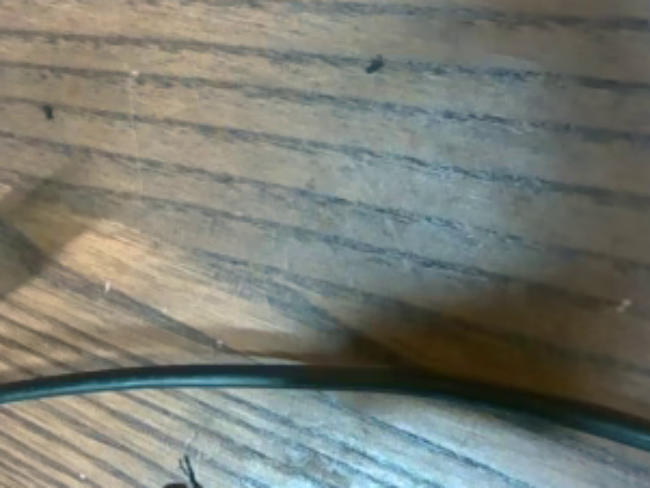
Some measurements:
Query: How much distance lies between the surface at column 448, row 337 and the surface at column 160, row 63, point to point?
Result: about 6.3 cm
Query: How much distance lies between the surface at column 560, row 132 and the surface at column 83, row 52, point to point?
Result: about 7.7 cm
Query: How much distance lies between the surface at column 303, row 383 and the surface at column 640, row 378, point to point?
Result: about 4.9 cm
